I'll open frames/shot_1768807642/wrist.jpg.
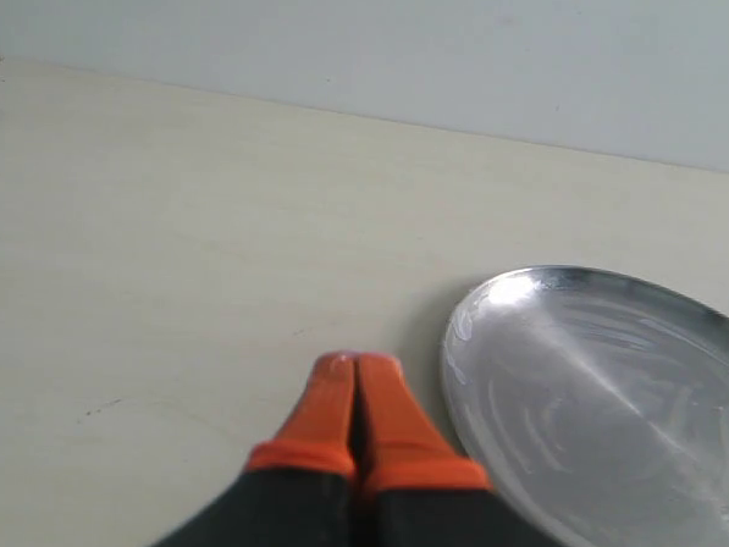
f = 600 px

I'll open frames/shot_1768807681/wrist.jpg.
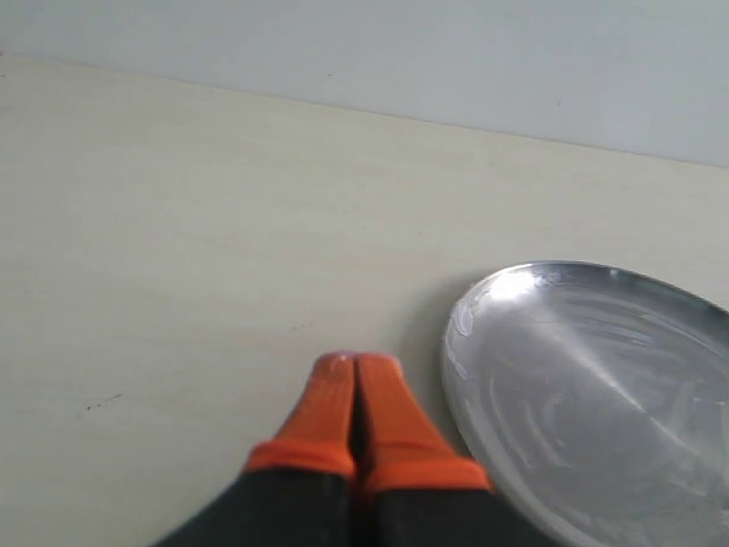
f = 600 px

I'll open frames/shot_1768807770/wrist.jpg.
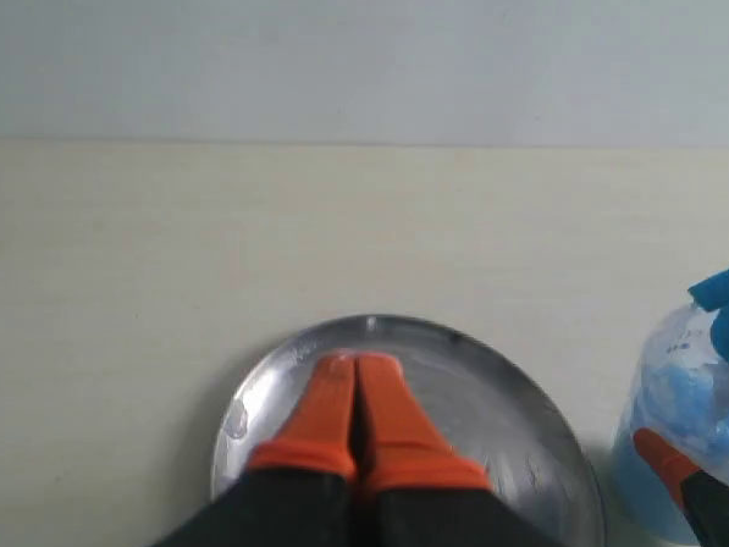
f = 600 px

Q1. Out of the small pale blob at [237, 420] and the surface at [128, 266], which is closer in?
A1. the small pale blob at [237, 420]

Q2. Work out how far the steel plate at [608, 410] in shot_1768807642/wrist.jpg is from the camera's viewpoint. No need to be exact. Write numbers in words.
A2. thirty-four centimetres

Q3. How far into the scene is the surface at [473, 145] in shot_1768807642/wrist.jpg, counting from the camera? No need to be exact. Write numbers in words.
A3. sixty-one centimetres

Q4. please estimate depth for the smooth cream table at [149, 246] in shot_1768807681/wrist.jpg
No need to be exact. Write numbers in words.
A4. thirty-nine centimetres

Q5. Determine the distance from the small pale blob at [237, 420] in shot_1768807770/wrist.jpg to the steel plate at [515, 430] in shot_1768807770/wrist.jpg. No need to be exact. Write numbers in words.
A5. nineteen centimetres

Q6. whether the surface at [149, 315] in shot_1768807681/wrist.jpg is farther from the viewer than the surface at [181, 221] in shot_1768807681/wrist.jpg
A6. no

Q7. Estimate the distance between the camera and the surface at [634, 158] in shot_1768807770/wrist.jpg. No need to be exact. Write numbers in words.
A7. seventy-three centimetres

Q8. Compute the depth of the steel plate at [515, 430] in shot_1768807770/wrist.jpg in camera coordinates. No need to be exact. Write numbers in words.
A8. forty-three centimetres

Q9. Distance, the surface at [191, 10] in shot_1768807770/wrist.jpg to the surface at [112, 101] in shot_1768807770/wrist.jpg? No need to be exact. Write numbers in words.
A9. eleven centimetres

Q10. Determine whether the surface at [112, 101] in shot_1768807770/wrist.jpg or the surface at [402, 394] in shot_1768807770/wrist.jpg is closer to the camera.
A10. the surface at [402, 394] in shot_1768807770/wrist.jpg

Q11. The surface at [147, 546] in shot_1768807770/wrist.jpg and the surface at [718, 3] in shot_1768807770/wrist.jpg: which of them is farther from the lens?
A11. the surface at [718, 3] in shot_1768807770/wrist.jpg

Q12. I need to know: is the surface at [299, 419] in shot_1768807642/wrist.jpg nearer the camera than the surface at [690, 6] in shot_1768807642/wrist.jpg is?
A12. yes

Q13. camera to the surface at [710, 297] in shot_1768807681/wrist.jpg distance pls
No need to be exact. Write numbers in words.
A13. forty-six centimetres

